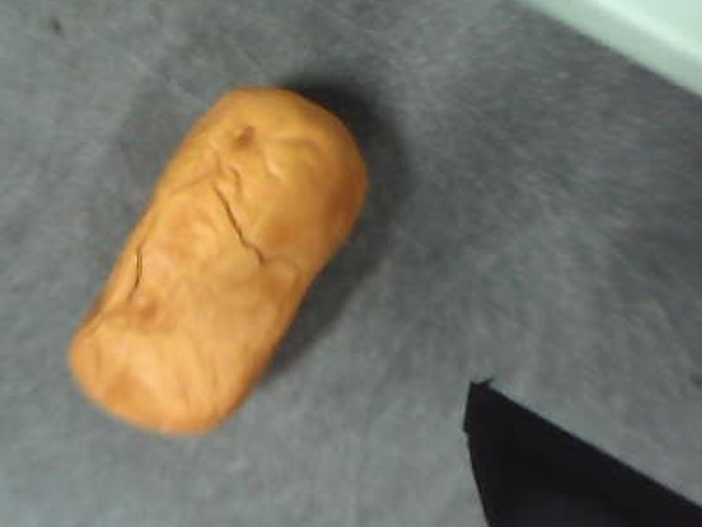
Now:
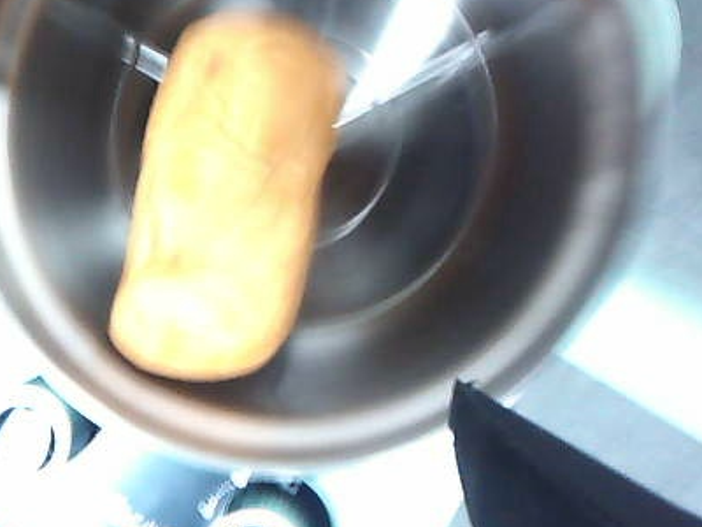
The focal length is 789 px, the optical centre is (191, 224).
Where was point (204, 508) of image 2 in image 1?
out of view
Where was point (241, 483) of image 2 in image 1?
out of view
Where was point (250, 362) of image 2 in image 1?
moved
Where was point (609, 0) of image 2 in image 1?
out of view
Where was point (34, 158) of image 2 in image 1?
out of view
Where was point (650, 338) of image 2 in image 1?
out of view
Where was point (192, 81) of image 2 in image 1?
moved
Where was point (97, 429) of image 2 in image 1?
out of view
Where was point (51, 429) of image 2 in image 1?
out of view
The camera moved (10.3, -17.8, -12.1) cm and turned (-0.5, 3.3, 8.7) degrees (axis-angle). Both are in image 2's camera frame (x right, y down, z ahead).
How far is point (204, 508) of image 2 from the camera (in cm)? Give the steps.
Match in image 1: out of view, so can't triangulate
Depth by eye: about 26.3 cm
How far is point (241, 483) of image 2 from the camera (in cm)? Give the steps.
Match in image 1: out of view, so can't triangulate
Depth by eye: about 25.6 cm
